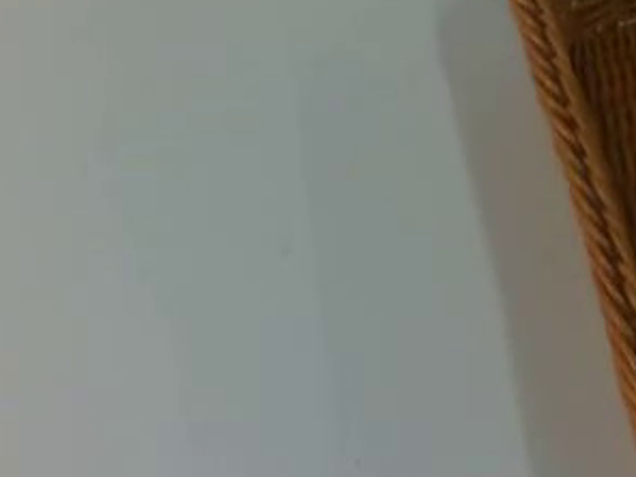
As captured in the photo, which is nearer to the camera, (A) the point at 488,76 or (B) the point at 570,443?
(B) the point at 570,443

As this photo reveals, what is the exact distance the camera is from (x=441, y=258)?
20.13 inches

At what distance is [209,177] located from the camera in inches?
21.65

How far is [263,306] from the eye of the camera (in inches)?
19.80

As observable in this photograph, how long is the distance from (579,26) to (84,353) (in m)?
0.253

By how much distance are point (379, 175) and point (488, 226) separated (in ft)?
0.174

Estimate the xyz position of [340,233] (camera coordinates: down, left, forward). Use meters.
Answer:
(-0.002, -0.009, 0.524)

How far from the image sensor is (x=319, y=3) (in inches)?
24.36

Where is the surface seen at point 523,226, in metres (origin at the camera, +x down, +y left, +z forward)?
(-0.005, -0.081, 0.519)

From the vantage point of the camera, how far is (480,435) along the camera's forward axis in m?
0.458

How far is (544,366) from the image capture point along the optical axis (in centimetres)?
47.5

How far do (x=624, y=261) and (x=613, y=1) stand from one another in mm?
189

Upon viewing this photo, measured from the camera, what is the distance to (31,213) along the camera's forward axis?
1.784 ft

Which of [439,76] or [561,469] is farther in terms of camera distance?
[439,76]

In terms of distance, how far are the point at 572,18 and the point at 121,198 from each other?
20.9 cm

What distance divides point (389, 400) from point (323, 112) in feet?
0.500

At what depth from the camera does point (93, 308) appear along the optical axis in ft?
1.668

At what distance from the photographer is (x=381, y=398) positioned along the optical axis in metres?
0.471

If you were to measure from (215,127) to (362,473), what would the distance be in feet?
0.601

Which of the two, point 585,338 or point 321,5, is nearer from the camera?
point 585,338

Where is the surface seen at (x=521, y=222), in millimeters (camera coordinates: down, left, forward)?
(-6, -81, 521)
